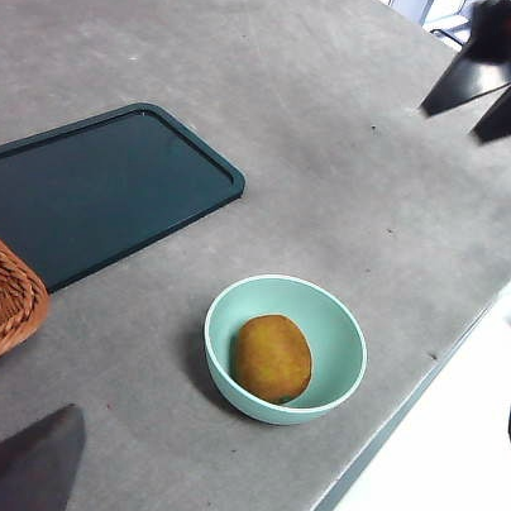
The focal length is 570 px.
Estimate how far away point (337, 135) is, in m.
0.723
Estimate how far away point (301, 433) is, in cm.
43.1
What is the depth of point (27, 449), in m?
0.100
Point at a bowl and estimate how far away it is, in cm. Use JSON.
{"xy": [334, 335], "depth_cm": 45.2}
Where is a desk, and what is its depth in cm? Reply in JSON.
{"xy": [391, 165], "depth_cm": 71.4}
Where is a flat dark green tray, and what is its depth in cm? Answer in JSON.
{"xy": [87, 190], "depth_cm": 52.9}
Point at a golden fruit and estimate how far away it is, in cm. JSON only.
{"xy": [272, 358], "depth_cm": 41.0}
